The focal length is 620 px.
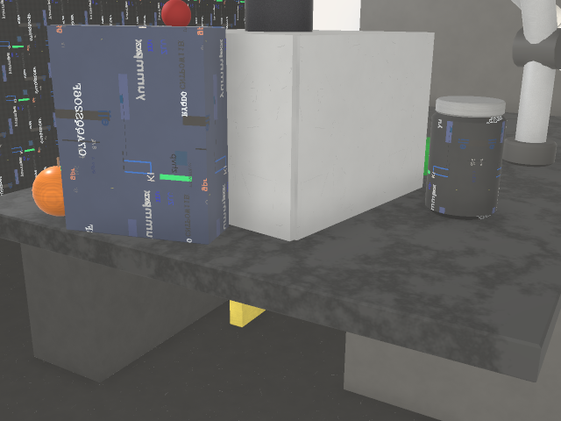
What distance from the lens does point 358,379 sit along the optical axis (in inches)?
77.07

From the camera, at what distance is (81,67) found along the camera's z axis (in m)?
0.594

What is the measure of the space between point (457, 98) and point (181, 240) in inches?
13.64

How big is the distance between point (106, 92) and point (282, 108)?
170mm

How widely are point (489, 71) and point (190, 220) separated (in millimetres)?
1158

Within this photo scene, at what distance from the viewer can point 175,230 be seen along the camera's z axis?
61.6 cm

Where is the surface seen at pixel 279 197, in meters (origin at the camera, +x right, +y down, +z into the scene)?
(-0.001, -0.013, 0.619)

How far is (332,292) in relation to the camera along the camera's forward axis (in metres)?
0.507

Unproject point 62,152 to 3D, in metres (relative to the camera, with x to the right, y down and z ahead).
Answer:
(-0.220, -0.059, 0.626)

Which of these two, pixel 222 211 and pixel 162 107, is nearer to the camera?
pixel 162 107

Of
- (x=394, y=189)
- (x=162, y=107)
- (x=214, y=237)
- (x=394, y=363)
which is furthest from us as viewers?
(x=394, y=363)

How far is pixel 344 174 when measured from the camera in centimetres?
67.4

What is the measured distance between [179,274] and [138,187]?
0.101 m

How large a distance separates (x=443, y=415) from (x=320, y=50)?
1.523 metres

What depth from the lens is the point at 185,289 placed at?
234.2 centimetres

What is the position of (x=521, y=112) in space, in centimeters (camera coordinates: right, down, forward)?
(37.4, -15.1, 95.9)

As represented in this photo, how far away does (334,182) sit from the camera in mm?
660

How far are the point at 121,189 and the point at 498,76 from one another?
1181 mm

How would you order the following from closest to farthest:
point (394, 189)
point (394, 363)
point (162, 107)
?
point (162, 107) → point (394, 189) → point (394, 363)

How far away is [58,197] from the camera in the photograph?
0.667 metres

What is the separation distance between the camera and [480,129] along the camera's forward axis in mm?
660

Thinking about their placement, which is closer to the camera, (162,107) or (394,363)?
(162,107)

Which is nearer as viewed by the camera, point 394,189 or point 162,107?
point 162,107
